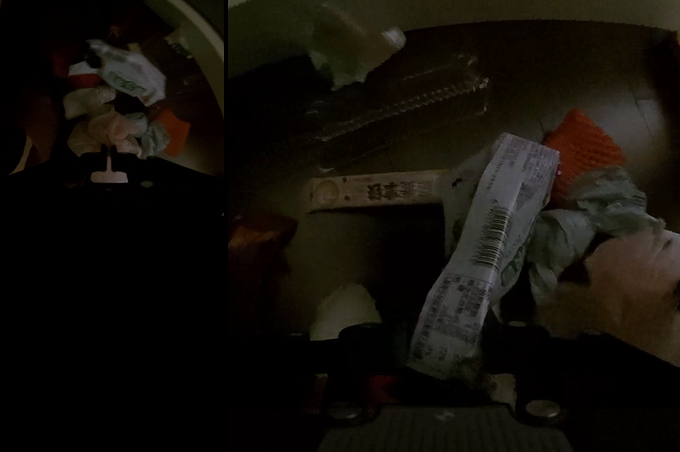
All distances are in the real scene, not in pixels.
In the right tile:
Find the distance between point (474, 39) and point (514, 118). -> approx. 9.6 centimeters
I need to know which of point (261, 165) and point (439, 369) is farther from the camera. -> point (261, 165)
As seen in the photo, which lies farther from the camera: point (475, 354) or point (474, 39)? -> point (474, 39)
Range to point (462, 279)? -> approx. 11.7 centimeters
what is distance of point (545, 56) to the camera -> approx. 31.7 centimeters
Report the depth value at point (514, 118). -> approx. 30.6 centimeters
